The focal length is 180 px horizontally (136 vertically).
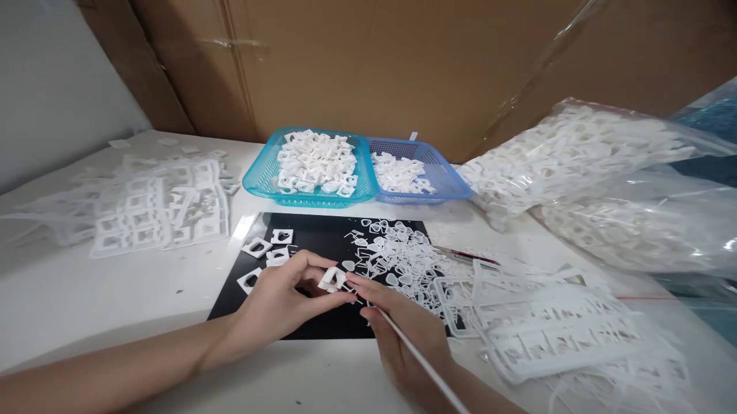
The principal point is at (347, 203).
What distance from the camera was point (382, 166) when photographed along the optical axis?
0.416 meters

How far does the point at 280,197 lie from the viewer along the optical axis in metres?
0.280

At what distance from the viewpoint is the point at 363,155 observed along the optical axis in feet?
1.254

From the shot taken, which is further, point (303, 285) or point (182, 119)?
point (182, 119)

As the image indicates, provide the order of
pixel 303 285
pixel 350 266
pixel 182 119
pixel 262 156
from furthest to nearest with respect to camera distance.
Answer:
1. pixel 182 119
2. pixel 262 156
3. pixel 350 266
4. pixel 303 285

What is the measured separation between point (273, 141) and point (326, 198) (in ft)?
0.705

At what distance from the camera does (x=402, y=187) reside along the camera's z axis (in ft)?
1.247

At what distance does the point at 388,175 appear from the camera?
391mm

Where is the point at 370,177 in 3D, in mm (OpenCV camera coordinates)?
(43, -63, 329)

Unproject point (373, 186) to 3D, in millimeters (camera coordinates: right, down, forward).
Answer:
(47, -38, 308)

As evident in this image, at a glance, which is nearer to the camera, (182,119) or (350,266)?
(350,266)

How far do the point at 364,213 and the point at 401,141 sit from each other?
0.307m

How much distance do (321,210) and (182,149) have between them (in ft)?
1.219

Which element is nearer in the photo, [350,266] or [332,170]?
[350,266]

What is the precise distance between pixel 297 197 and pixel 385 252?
17.9 cm

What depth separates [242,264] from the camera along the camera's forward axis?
0.244 meters

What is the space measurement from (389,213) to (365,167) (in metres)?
0.127

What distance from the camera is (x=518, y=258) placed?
309 mm

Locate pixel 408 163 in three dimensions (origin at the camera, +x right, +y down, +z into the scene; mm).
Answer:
(158, -133, 458)

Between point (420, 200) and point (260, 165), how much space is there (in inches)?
12.56

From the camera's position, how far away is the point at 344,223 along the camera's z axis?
0.315 metres

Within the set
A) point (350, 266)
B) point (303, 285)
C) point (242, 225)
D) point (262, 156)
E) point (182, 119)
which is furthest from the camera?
point (182, 119)

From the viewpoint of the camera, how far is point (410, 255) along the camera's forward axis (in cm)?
27.9
